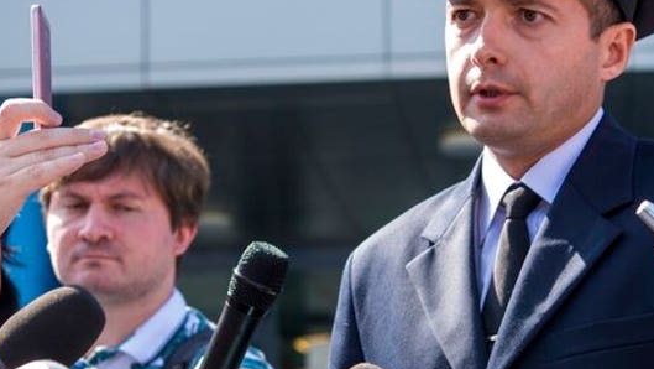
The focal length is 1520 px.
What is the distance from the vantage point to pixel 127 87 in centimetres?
1053

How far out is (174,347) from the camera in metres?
3.71

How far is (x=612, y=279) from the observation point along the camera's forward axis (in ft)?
8.27

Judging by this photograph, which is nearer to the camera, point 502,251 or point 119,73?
point 502,251

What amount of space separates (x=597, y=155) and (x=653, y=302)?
351mm

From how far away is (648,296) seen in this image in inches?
97.9

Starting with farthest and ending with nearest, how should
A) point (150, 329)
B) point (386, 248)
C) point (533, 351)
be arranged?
point (150, 329)
point (386, 248)
point (533, 351)

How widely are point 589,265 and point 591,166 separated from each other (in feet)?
0.82

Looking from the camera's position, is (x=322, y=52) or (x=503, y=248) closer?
(x=503, y=248)

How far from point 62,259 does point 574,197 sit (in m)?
1.66

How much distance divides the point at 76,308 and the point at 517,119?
83 centimetres

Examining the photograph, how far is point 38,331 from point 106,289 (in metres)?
1.24

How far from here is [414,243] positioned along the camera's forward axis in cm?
287

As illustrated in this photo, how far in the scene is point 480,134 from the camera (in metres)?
2.69

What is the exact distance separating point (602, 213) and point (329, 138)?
28.0 ft

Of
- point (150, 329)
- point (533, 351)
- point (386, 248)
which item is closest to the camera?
point (533, 351)

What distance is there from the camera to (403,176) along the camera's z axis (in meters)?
12.2

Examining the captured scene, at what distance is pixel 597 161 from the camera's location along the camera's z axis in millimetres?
2707

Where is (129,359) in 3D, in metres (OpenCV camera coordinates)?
(-0.47, 0.42, 3.67)

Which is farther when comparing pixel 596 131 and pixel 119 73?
pixel 119 73

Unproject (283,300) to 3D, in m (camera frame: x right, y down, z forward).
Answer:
(-0.32, 0.86, 11.29)

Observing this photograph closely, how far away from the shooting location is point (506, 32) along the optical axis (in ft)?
8.97

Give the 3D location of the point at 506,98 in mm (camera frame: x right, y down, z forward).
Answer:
(318, -153, 2684)
